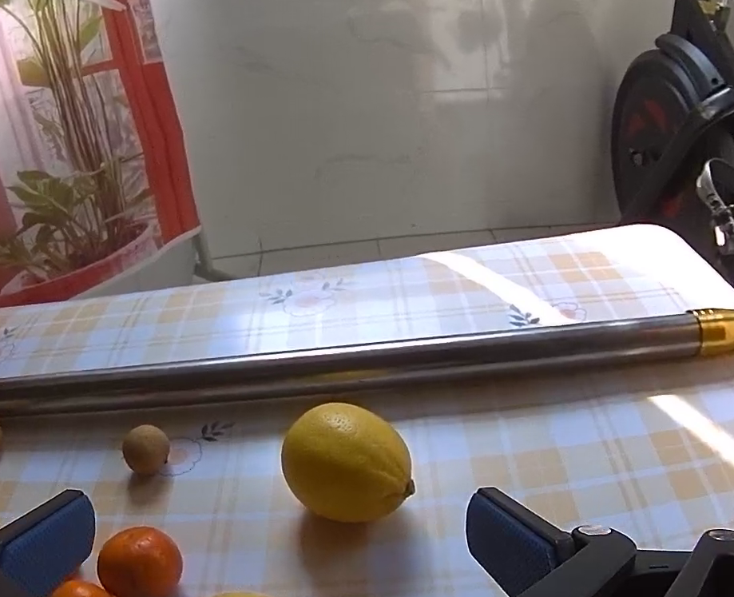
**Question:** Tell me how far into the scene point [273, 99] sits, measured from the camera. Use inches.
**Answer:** 51.4 inches.

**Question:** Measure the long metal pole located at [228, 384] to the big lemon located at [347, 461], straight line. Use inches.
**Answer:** 4.7 inches.

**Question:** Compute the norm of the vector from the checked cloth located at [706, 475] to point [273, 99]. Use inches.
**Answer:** 48.4 inches.

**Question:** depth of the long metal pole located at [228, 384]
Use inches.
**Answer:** 13.5 inches.

